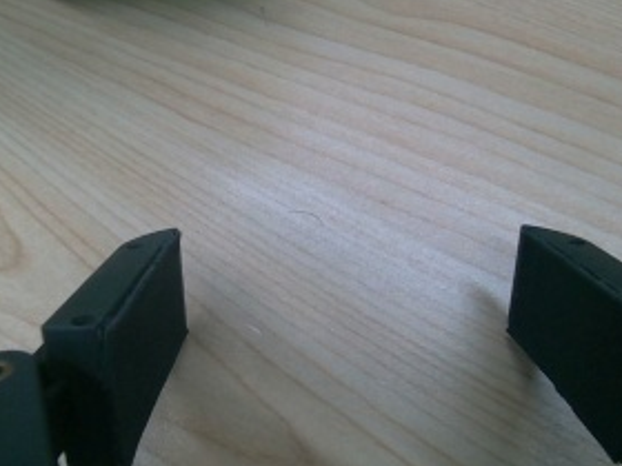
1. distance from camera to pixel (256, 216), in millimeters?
approximately 118 mm
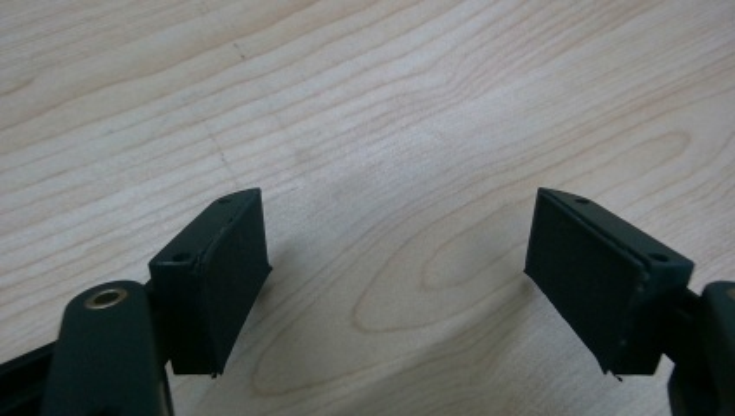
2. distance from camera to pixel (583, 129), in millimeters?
approximately 125 mm
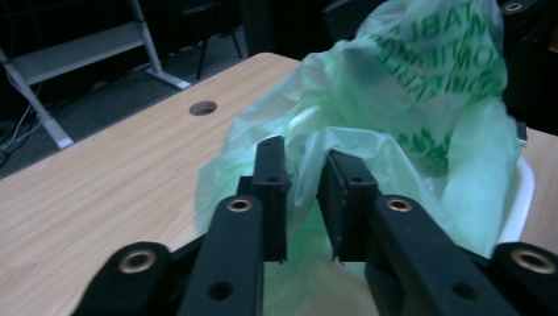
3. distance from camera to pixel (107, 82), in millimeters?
approximately 2057 mm
